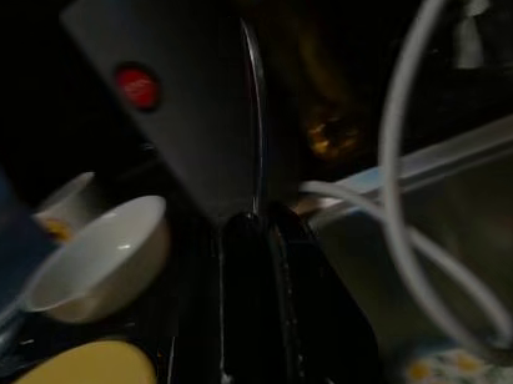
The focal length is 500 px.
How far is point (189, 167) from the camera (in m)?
0.453
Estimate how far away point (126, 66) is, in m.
0.413
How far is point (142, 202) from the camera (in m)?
0.511
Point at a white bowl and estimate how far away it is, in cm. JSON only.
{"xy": [89, 291], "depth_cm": 40.8}
